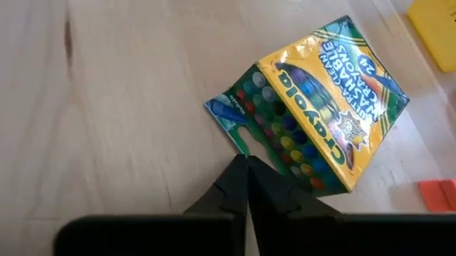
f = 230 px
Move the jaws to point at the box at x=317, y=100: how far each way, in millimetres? 27mm to the right, 32mm up
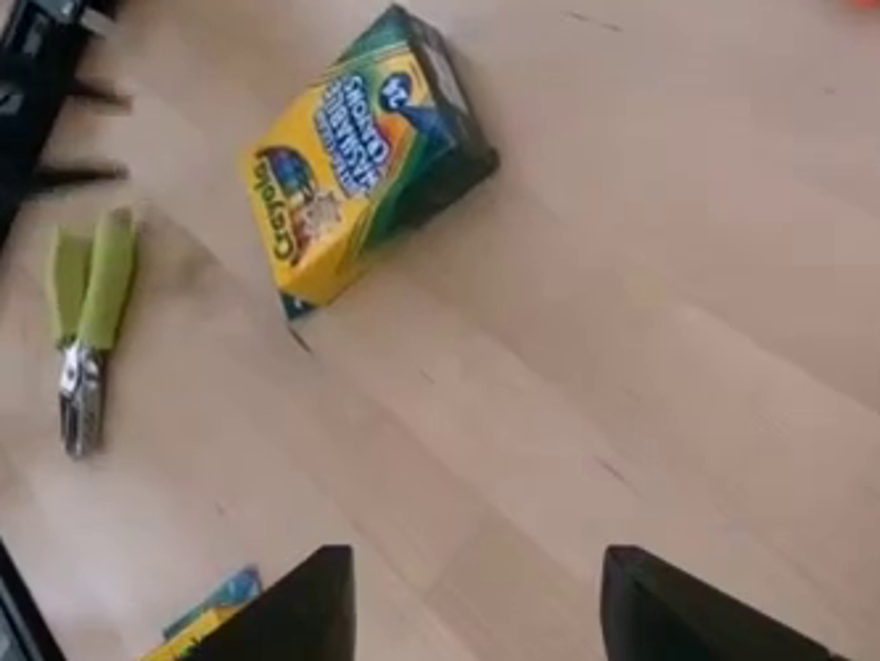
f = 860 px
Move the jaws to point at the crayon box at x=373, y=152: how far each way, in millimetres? 24mm to the left, 43mm up
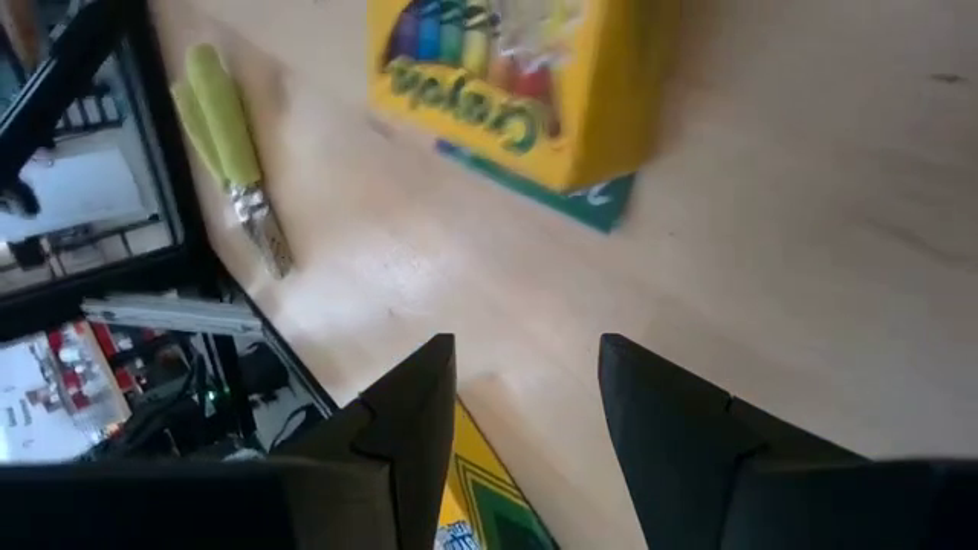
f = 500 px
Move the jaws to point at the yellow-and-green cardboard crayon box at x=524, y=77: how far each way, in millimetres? 3mm to the left, 57mm up
